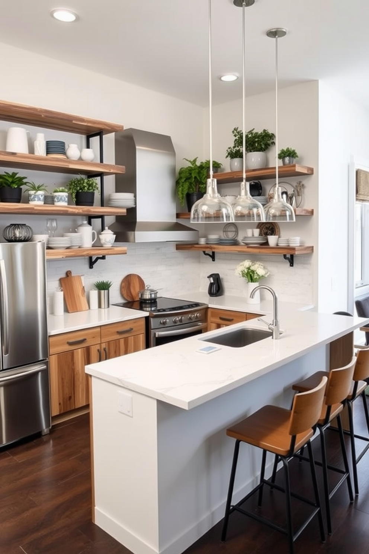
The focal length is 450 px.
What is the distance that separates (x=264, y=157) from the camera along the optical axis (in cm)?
475

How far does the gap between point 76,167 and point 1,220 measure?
0.75 meters

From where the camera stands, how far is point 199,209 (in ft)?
8.16

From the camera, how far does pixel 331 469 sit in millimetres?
2707

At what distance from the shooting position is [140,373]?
2.25 meters

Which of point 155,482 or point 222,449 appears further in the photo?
point 222,449

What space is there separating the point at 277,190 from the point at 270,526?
6.18 feet

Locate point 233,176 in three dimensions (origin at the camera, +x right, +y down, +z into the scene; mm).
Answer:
(521, -1063, 4781)

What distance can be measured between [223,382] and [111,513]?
973 millimetres

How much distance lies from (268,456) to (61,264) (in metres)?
2.43

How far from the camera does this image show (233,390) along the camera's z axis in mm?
2580

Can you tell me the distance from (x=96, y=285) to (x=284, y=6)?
280 cm

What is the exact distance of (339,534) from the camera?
237 cm

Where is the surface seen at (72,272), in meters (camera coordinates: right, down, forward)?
(-1.05, -0.04, 4.26)

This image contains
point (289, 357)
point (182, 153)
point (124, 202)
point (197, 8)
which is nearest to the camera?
point (289, 357)

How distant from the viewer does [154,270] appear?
5074 millimetres

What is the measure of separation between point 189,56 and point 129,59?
532 mm

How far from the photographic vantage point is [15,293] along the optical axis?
10.7 feet

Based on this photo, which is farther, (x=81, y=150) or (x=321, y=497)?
(x=81, y=150)

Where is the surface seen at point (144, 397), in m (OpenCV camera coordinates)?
(-0.18, 0.56, 2.10)

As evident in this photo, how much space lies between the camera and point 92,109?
432 cm

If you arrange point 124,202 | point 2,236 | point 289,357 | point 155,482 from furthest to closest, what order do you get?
point 124,202 > point 2,236 > point 289,357 > point 155,482

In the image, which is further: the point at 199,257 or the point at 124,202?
the point at 199,257
